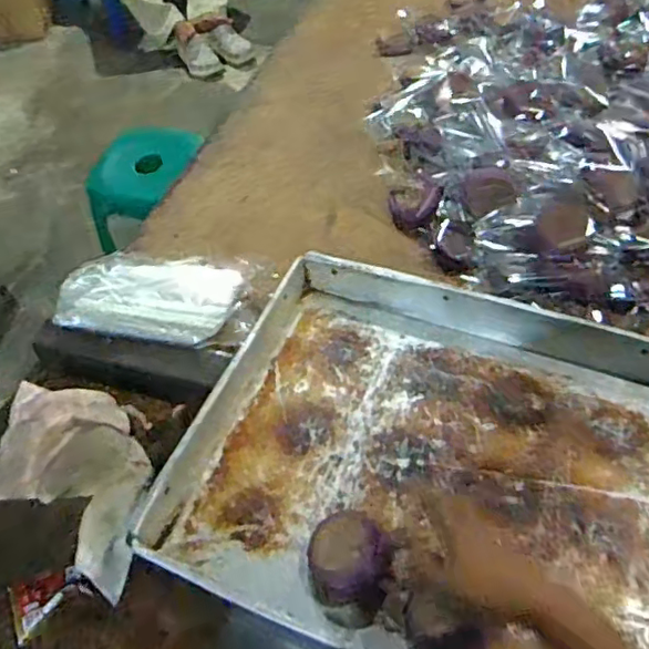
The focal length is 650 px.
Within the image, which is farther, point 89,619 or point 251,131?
point 251,131

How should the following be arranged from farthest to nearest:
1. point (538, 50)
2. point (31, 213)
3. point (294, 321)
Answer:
point (31, 213) > point (538, 50) > point (294, 321)

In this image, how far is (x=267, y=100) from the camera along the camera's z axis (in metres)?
1.246

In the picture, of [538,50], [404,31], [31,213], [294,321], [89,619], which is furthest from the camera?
[31,213]

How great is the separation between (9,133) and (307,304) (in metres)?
1.943

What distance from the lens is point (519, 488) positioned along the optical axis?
2.255 ft

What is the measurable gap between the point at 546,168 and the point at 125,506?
0.694 metres

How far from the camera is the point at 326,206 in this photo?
1.036 meters

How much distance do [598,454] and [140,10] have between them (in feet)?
7.843

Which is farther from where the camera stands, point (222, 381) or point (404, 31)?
point (404, 31)

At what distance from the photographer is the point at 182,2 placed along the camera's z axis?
2476 mm

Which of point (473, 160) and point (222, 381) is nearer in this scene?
point (222, 381)

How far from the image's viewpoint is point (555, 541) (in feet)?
2.144

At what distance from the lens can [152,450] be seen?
29.33 inches

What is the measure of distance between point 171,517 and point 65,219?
1.629m

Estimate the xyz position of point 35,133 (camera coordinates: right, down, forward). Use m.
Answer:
(-1.067, -0.710, 2.380)

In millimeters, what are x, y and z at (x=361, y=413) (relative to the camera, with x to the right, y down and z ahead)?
(43, 101, 751)

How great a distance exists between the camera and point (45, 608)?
66.7cm

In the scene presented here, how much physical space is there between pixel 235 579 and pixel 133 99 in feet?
7.508

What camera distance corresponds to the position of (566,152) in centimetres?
96.9

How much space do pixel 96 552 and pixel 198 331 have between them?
281 millimetres

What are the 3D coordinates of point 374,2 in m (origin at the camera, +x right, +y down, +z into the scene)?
(0.116, -0.743, 1.445)

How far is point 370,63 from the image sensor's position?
126.4cm
